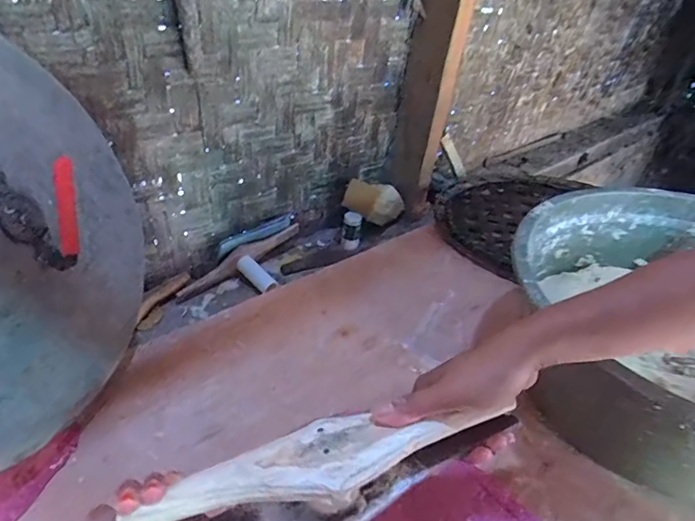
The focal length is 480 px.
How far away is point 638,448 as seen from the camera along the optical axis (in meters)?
0.474

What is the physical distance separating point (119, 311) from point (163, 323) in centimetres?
23.4

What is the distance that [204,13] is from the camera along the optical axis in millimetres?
664

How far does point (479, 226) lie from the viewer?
0.921m

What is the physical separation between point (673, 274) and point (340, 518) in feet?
0.988

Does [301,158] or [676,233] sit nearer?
[676,233]

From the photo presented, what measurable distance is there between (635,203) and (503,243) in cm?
21.9

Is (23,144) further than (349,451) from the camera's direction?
Yes

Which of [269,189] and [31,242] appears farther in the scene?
[269,189]

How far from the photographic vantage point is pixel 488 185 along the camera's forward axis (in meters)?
1.047

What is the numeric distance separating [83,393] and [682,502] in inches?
25.07

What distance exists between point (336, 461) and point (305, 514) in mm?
54

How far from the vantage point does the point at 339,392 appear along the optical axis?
1.964 feet

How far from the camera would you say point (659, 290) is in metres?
0.363

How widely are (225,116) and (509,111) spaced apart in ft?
2.620

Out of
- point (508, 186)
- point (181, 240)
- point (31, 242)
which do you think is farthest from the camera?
point (508, 186)

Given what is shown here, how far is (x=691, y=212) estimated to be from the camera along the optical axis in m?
0.686

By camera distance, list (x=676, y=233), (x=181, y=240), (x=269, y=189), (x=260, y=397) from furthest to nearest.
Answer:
(x=269, y=189) → (x=181, y=240) → (x=676, y=233) → (x=260, y=397)

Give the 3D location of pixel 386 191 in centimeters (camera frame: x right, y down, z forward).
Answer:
(7.7, -13.9, 97.8)

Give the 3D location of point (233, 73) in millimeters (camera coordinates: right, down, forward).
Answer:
(-180, -292, 745)

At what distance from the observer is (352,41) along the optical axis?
860mm

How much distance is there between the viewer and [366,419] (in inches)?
14.00

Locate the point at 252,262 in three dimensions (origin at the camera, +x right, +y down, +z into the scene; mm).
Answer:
(-175, 4, 867)
